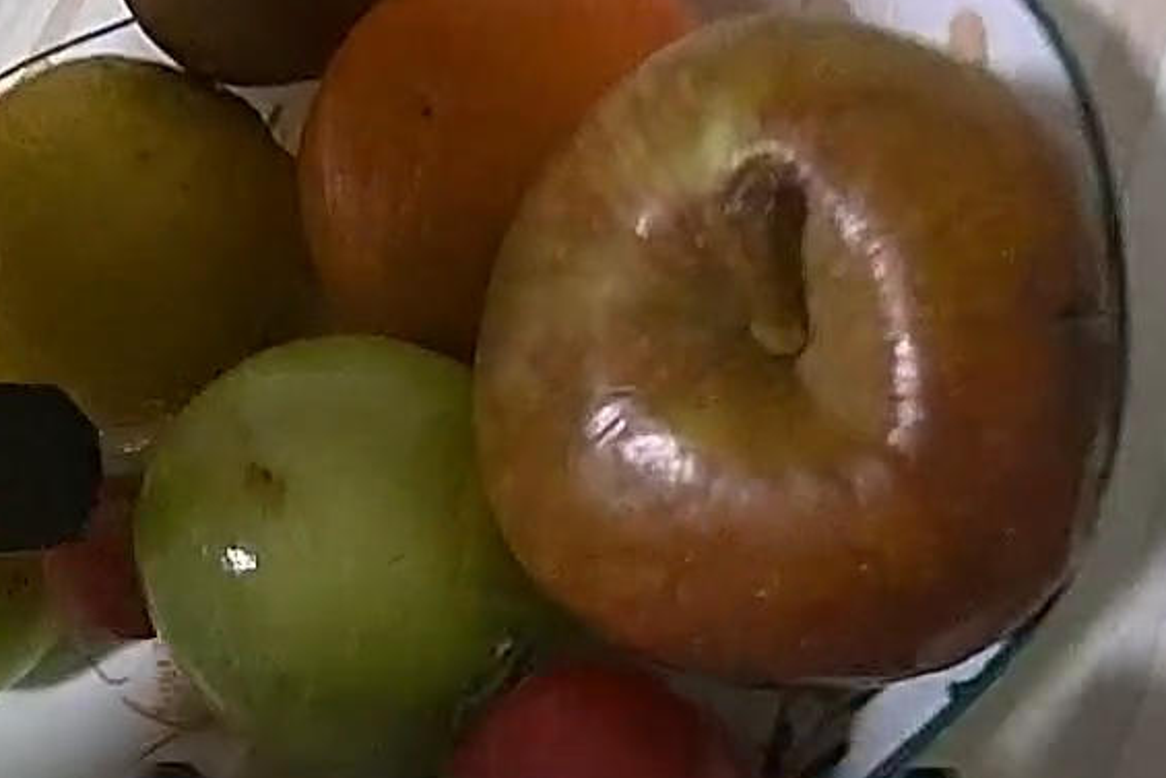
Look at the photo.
If this photo were placed immediately to the left of another photo, would the oval patterned plate at pixel (42, 758) be closer to the join than to this photo's outer edge?
No
Were the oval patterned plate at pixel (42, 758) exchanged with an item placed at the very middle of the picture, in which direction, right or left, would the item be carried?
Left
